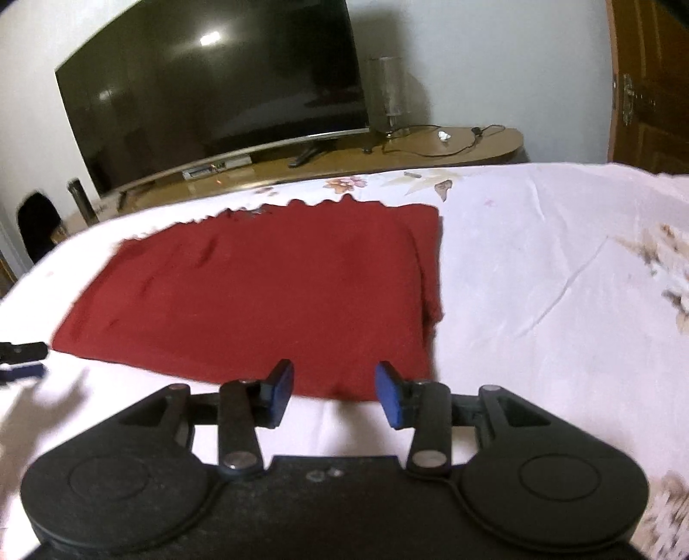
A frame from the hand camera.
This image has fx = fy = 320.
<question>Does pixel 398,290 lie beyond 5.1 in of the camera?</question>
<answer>yes</answer>
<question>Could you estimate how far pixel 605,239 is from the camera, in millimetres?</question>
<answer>It's roughly 261 mm from the lens.</answer>
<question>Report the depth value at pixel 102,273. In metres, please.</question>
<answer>The depth is 0.383 m.</answer>
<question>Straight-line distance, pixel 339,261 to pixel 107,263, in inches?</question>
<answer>That's roughly 14.8 in.</answer>
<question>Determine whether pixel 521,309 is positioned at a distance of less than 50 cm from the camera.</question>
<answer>yes</answer>
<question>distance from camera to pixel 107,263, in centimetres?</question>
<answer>That's 40.1 cm.</answer>
